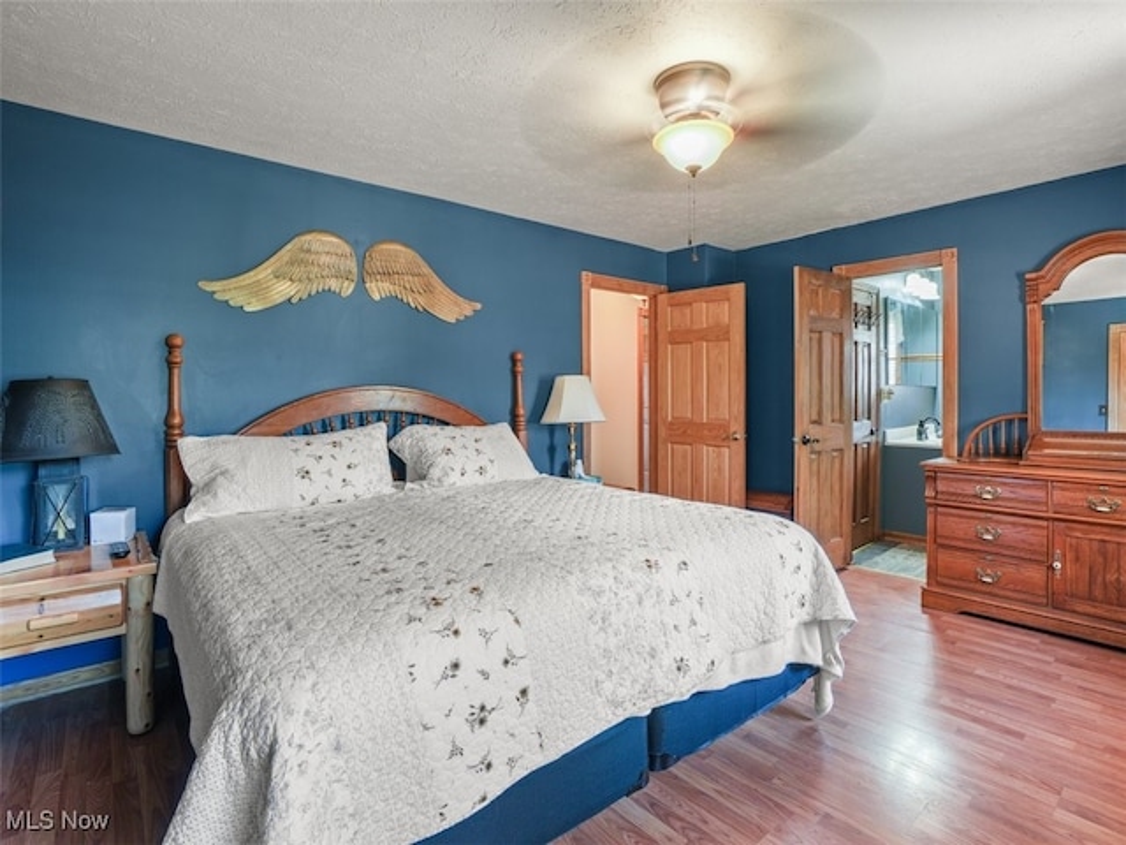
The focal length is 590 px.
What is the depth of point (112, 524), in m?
2.422
